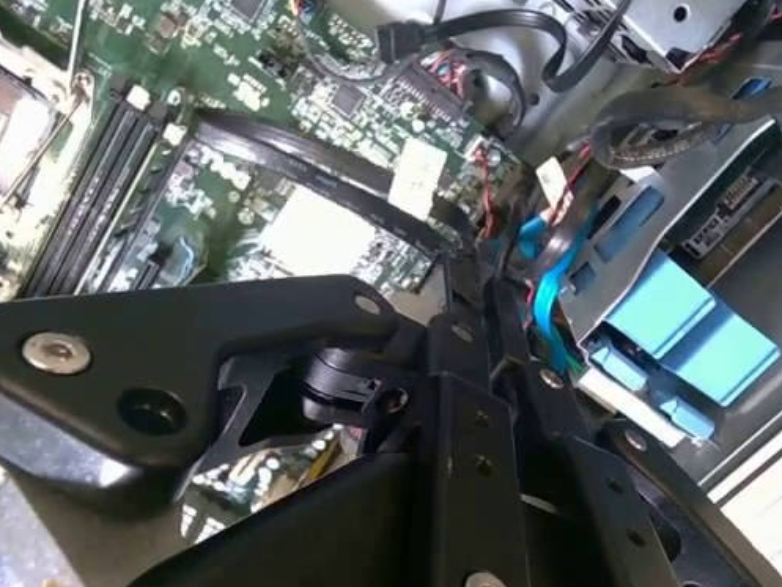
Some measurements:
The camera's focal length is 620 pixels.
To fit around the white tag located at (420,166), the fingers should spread 0.5 inches.
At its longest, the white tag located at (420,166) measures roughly 0.9 inches.
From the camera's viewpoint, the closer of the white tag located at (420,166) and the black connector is the white tag.
